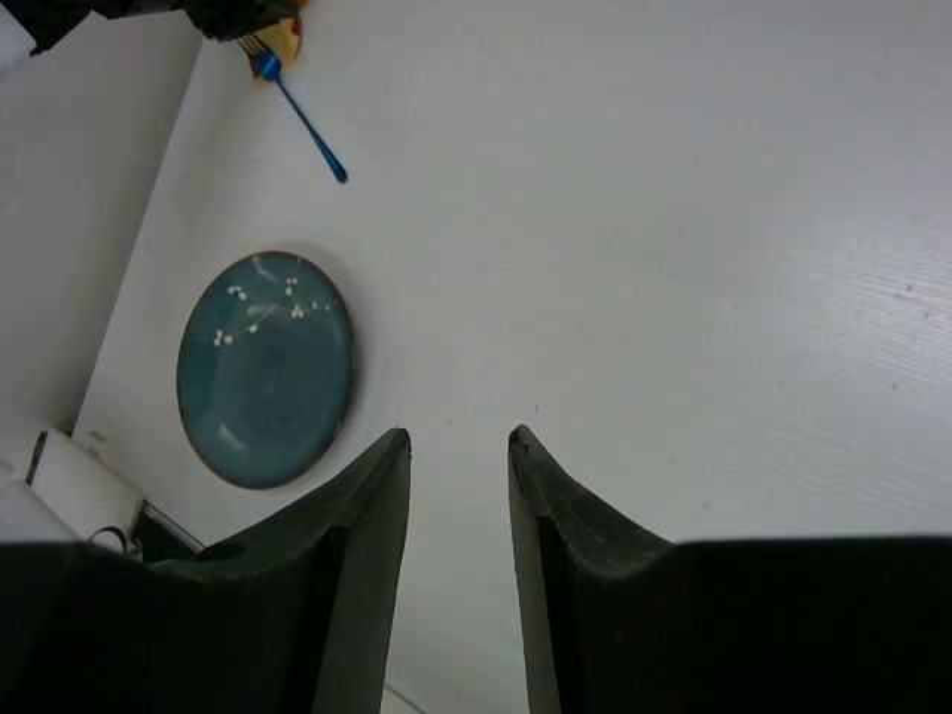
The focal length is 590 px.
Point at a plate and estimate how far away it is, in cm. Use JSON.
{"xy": [265, 353], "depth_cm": 55.0}
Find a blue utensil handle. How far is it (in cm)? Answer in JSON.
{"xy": [335, 164], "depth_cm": 54.2}
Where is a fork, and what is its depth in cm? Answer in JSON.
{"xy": [259, 52], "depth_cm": 58.9}
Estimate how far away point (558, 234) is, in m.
0.441
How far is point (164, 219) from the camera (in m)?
0.643
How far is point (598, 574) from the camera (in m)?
0.040
